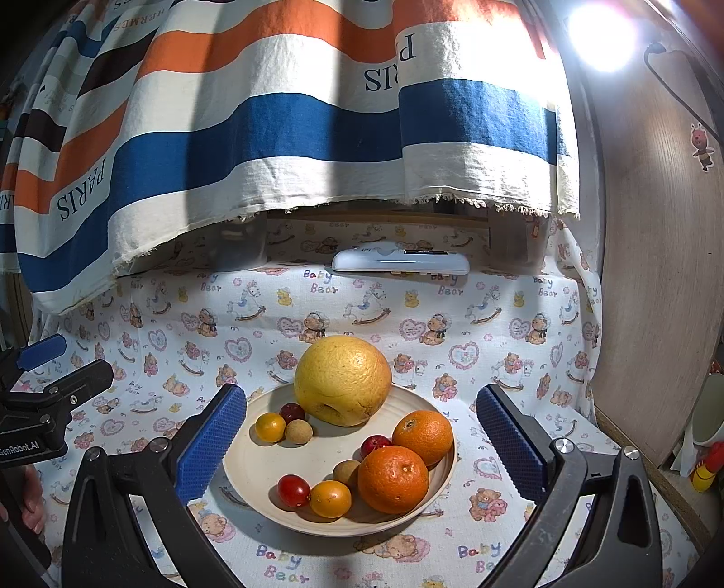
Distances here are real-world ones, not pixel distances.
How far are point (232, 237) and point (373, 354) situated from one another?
20.5 cm

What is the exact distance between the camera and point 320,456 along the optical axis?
0.21 meters

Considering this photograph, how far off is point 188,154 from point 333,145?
0.510 feet

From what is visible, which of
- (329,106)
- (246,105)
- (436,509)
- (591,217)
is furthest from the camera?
(591,217)

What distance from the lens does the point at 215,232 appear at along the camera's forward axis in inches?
11.19

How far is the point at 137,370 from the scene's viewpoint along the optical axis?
302mm

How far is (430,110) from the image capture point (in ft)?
0.64

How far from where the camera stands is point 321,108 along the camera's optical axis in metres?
0.22

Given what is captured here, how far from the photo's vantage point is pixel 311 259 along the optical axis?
1.175ft

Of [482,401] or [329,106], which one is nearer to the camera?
[482,401]

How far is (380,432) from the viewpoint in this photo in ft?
0.81

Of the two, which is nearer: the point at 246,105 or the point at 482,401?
the point at 482,401

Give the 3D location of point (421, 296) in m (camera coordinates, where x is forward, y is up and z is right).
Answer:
(0.287, 0.010, 0.062)

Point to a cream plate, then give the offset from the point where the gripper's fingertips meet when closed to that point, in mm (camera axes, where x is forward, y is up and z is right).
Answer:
(254, 471), offset (57, -100, -90)

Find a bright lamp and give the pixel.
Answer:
(602, 33)

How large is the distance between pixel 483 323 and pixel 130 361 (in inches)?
19.40

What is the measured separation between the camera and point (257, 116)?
0.19 m

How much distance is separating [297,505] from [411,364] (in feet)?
0.66

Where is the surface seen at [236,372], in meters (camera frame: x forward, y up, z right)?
(0.312, -0.083, -0.155)

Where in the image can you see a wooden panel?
[660,281]

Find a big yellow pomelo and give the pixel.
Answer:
[342, 380]
